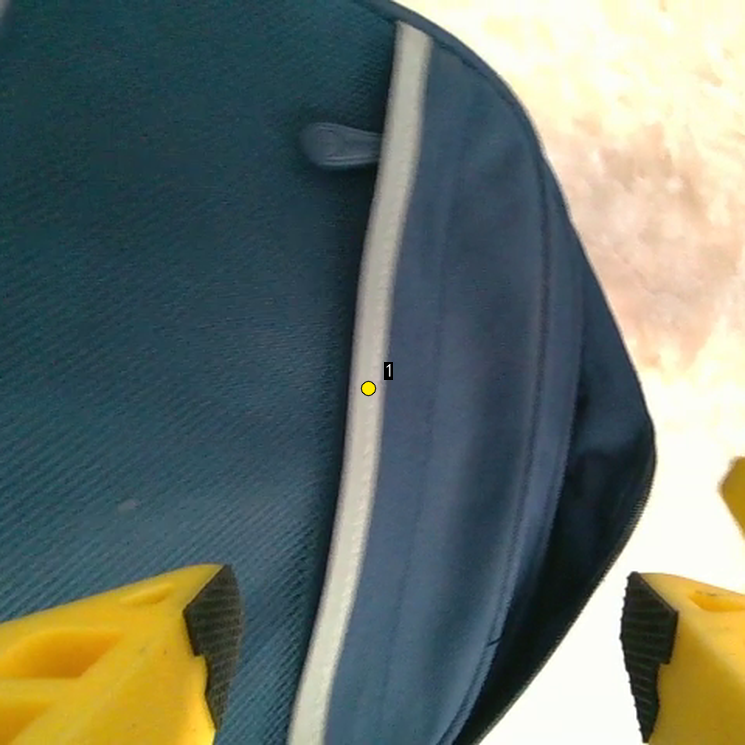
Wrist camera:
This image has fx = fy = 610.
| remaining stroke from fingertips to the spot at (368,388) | 88 mm |
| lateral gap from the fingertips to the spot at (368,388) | left by 18 mm |
